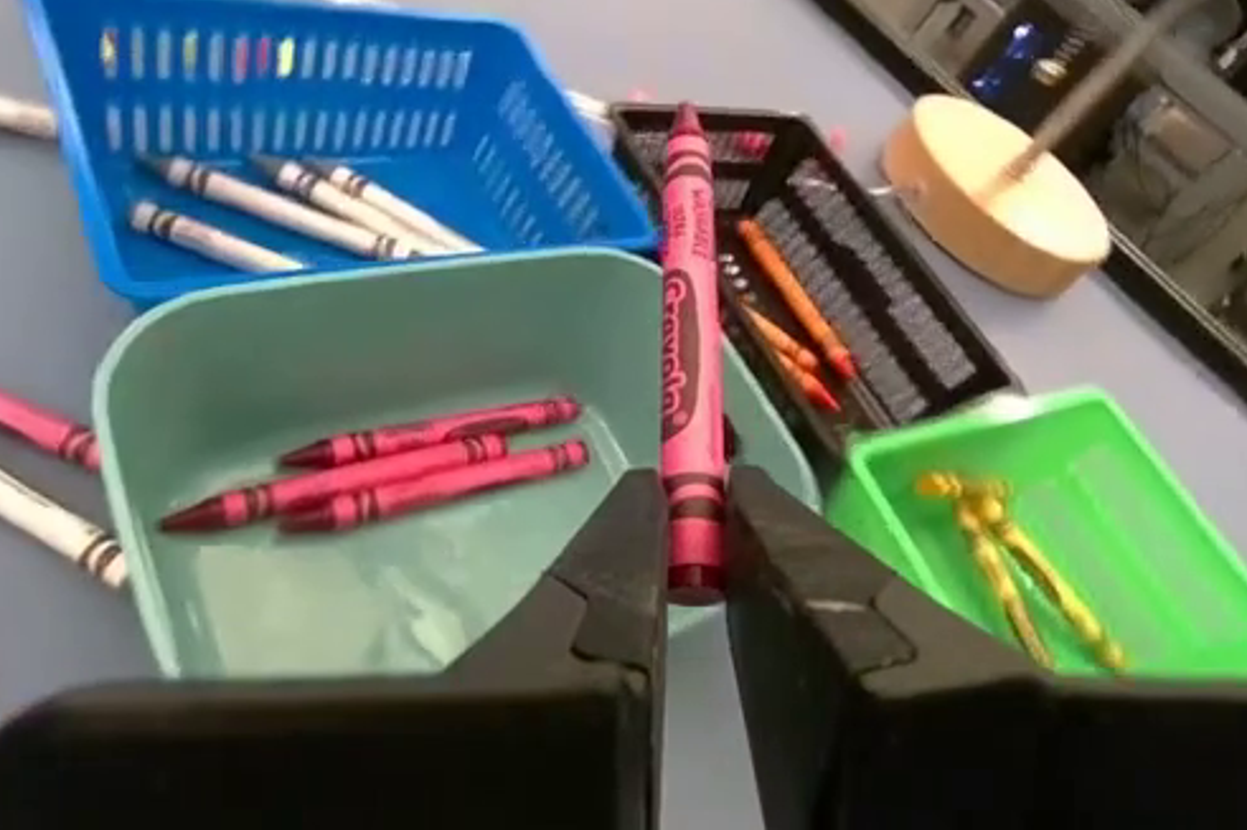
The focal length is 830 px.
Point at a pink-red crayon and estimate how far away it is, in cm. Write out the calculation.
Location: (369, 503)
Edge pixels: (280, 528), (588, 451)
Size in the image = sqrt((588 - 280)^2 + (528 - 451)^2) = 317 px
True size ≈ 9.0 cm
Distance = focal length * true size / size in the image = 830 * 9.0 / 317 = 23.6 cm
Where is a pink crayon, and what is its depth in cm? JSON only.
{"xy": [692, 336], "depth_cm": 11.7}
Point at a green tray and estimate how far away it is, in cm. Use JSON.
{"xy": [1103, 511], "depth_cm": 31.9}
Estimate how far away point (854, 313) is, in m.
0.347
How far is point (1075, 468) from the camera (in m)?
0.326
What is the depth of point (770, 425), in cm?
22.8
